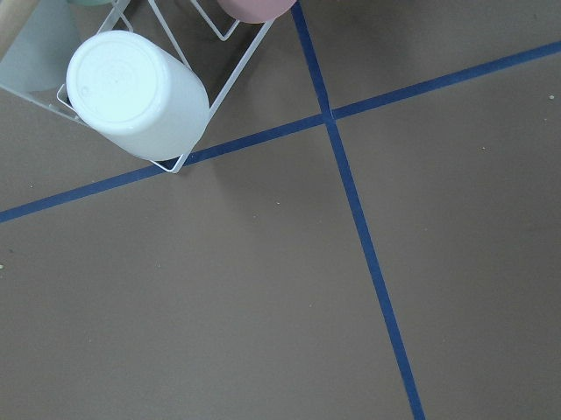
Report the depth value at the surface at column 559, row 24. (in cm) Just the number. 36.8
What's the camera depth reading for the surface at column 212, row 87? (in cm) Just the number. 38.2
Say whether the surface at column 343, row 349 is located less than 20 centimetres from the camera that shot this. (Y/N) N.
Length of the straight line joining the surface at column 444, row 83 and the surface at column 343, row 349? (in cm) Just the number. 26.3
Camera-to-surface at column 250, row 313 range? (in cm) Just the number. 38.3
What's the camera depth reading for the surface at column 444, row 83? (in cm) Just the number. 37.3
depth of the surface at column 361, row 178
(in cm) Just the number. 37.7
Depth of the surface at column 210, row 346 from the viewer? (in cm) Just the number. 38.4
